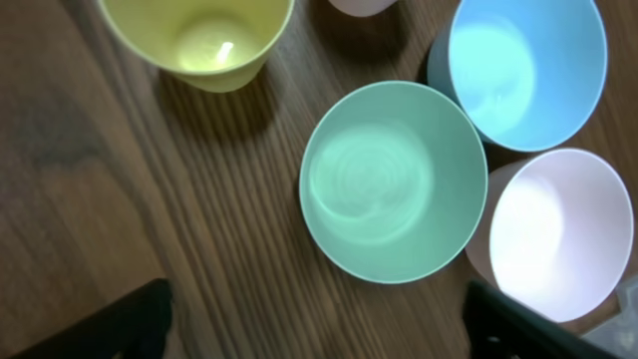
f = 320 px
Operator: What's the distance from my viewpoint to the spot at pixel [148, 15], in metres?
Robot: About 0.169 metres.
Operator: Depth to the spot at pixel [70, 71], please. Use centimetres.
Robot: About 19.4 centimetres.
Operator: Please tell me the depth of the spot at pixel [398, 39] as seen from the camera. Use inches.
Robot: About 9.3 inches.
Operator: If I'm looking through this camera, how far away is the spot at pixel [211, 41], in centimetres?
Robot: About 20.9 centimetres.
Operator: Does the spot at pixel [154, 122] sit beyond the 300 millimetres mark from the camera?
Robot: No.
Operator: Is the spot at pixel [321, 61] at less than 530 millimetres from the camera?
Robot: Yes.
